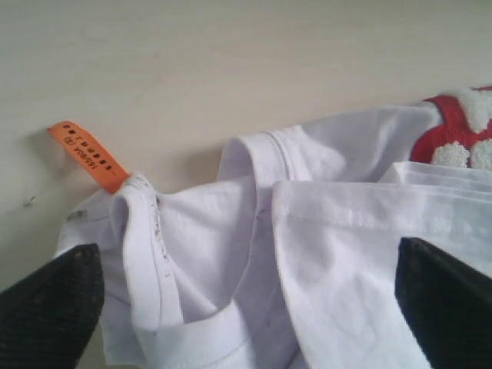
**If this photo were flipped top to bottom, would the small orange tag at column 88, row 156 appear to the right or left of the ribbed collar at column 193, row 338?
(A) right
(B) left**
(B) left

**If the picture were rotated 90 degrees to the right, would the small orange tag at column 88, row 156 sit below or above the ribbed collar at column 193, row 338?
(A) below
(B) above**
(B) above

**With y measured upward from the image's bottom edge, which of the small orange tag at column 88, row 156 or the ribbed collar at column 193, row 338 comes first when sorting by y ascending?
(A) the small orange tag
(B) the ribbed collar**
(B) the ribbed collar

